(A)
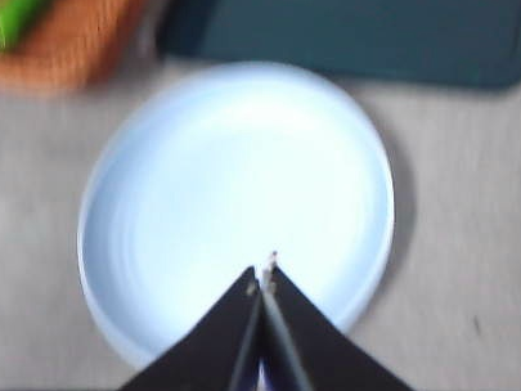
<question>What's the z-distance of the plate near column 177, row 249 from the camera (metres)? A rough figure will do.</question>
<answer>0.38 m</answer>
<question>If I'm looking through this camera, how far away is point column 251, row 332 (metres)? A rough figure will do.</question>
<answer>0.10 m</answer>
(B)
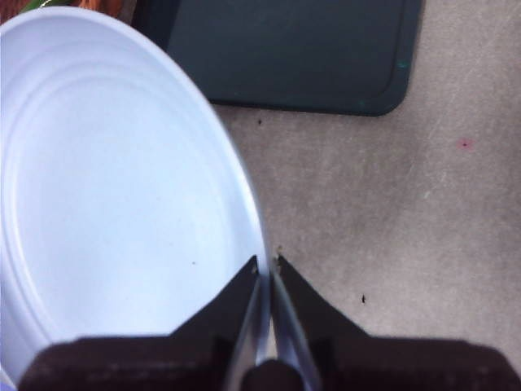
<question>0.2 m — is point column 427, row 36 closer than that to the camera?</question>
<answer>No</answer>
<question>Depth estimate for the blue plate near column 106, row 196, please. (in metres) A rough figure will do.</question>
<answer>0.18 m</answer>
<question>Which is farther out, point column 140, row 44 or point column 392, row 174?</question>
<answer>Point column 392, row 174</answer>
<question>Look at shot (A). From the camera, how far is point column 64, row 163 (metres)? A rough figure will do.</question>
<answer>0.43 m</answer>
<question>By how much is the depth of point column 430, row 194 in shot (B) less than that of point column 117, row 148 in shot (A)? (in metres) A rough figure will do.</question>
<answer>0.15 m</answer>
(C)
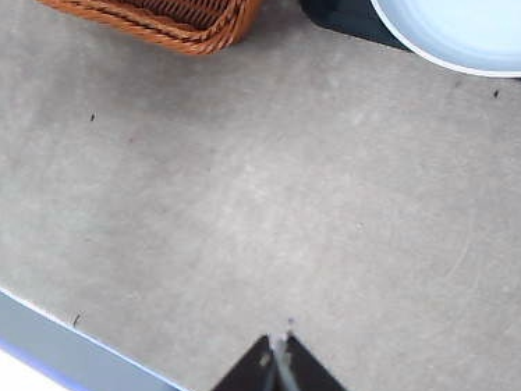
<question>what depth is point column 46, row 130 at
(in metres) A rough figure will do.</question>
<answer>0.52 m</answer>
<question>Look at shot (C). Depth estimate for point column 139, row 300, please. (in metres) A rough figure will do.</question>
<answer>0.45 m</answer>
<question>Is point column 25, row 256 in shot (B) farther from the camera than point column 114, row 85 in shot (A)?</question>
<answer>No</answer>
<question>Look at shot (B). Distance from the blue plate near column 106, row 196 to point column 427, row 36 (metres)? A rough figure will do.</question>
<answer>0.26 m</answer>
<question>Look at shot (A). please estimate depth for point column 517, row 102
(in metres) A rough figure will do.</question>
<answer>0.34 m</answer>
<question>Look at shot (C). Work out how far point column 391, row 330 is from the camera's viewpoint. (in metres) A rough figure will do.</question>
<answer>0.38 m</answer>
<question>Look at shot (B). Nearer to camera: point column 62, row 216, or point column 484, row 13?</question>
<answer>Point column 62, row 216</answer>
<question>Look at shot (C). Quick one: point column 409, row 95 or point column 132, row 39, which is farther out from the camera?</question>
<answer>Point column 132, row 39</answer>
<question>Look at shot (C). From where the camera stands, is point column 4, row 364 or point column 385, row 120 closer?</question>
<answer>Point column 385, row 120</answer>
